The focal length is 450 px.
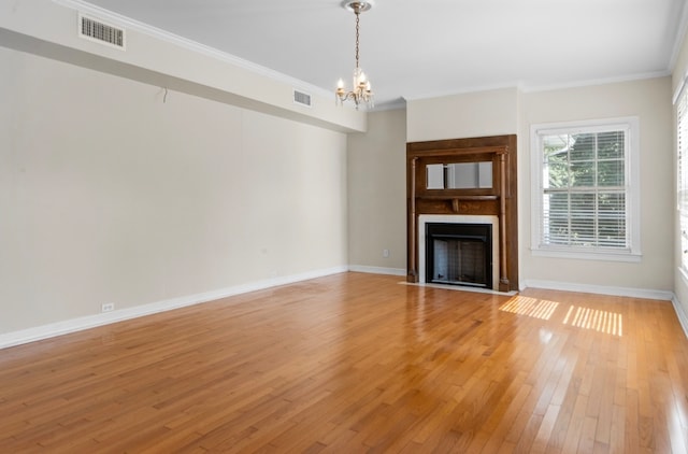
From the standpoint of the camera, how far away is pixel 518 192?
6391mm

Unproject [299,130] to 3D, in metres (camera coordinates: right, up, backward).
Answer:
(-0.72, 1.55, -7.23)

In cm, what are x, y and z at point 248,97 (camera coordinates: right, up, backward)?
(-119, 162, -562)

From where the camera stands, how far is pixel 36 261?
4066mm

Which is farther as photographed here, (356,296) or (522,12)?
(356,296)

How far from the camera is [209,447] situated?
7.20 ft

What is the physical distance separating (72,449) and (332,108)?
593cm

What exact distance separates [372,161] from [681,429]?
20.5 feet

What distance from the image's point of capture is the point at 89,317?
445cm

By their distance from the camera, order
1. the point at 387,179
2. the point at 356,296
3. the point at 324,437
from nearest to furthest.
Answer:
the point at 324,437 → the point at 356,296 → the point at 387,179

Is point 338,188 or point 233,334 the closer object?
point 233,334

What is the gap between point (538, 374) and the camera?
315cm

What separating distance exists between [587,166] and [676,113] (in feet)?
3.91

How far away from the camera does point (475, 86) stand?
6.48 m

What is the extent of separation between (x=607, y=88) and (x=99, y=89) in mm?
6231

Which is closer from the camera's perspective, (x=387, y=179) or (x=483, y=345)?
(x=483, y=345)

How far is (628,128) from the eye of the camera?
19.4ft

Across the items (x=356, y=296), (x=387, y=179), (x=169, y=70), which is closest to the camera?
(x=169, y=70)

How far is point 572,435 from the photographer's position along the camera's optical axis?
230 cm

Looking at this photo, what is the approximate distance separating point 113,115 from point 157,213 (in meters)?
1.13

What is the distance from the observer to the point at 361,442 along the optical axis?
2227 millimetres

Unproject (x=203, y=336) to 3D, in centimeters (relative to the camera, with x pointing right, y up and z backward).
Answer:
(-129, -100, -414)

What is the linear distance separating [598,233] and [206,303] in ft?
17.3
